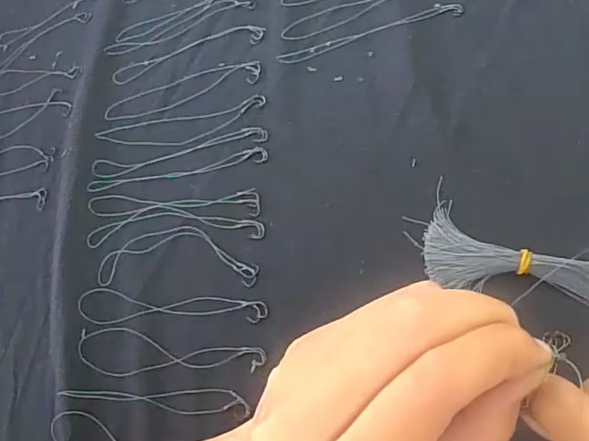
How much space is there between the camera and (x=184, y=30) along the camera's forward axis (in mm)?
405

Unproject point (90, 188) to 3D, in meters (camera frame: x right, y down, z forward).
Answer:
(-0.147, -0.021, 0.369)

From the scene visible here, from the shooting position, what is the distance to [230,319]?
30.9cm

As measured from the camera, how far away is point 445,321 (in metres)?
0.12

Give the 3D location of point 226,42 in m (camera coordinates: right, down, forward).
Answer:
(-0.056, -0.126, 0.387)

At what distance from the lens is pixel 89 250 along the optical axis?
1.154 feet

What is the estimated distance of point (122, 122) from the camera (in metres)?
0.38

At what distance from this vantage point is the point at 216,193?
0.34m

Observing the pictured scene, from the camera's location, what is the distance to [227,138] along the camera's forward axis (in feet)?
1.16

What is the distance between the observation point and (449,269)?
28.1 centimetres

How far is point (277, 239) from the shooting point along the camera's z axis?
1.040 ft
